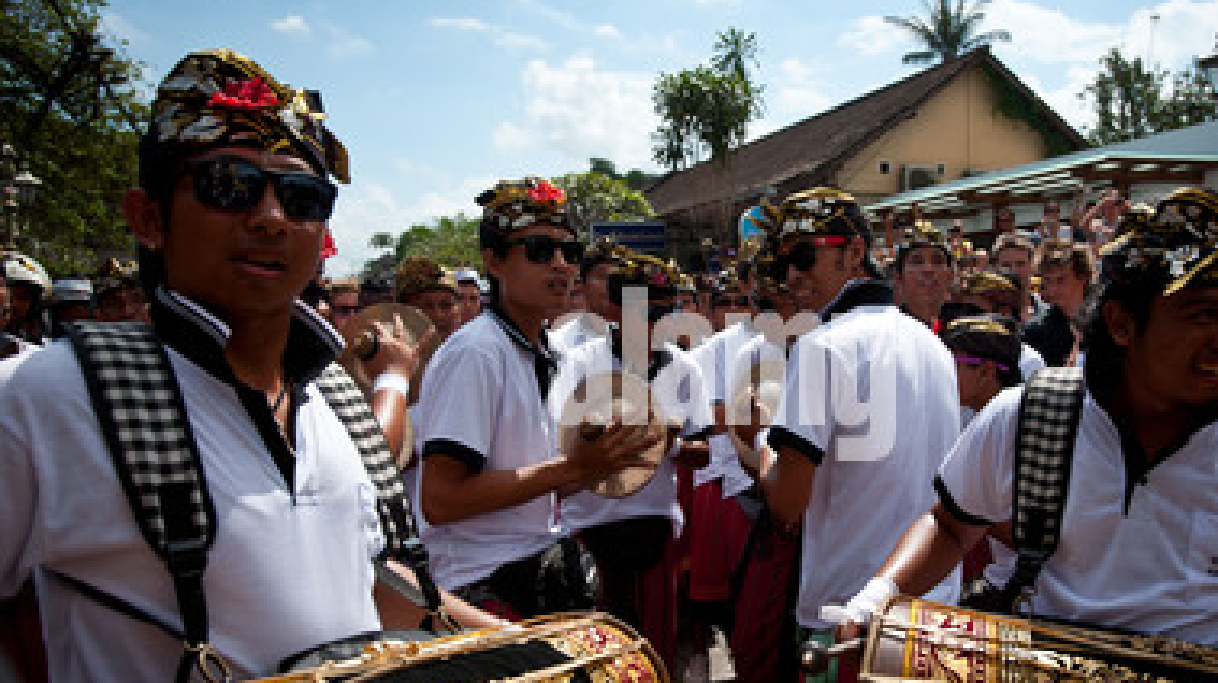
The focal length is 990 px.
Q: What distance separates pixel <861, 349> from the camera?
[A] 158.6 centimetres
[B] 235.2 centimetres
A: [A] 158.6 centimetres
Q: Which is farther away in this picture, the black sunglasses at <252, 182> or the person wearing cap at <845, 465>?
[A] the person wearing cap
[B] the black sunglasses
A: [A] the person wearing cap
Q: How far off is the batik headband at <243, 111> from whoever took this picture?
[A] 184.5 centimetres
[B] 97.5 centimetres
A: [B] 97.5 centimetres
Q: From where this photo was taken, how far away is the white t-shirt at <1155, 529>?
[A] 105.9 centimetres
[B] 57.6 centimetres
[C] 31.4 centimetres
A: [A] 105.9 centimetres
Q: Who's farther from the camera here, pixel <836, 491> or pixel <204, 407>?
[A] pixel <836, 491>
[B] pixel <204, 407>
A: [A] pixel <836, 491>
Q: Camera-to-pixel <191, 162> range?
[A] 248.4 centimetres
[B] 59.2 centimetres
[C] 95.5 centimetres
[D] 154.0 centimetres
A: [C] 95.5 centimetres
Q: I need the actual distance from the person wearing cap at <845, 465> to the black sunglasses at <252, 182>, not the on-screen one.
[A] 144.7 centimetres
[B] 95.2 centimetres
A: [B] 95.2 centimetres
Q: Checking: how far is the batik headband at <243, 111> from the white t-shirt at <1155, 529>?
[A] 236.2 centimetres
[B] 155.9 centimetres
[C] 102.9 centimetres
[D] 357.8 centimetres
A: [C] 102.9 centimetres
